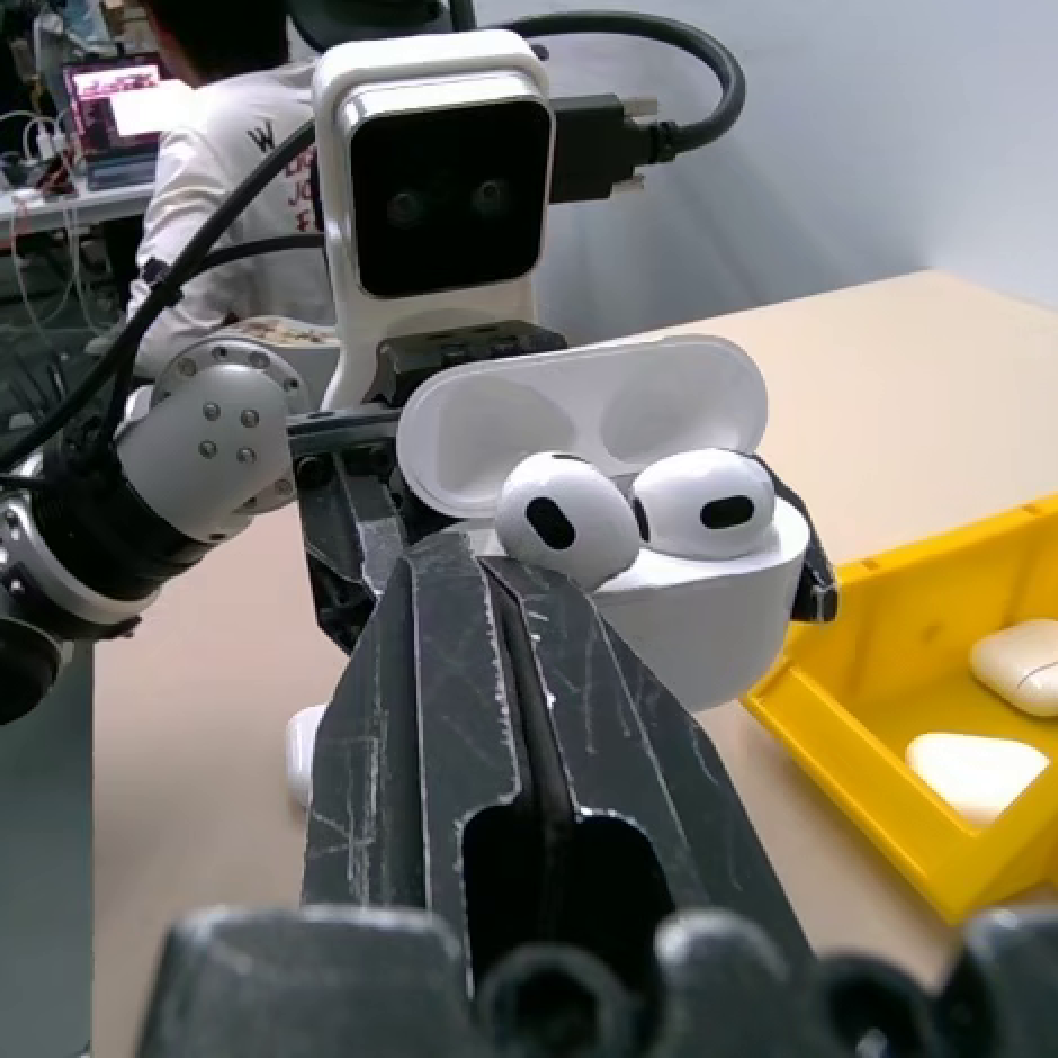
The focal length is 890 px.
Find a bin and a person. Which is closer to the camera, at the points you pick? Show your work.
Bin: pixel (966, 834), depth ≈ 26.8 cm
Person: pixel (210, 158), depth ≈ 95.4 cm
Comparison: 26.8 < 95.4
Closer to the camera: bin
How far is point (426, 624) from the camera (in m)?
0.07
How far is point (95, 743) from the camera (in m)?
0.40
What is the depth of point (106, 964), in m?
0.31
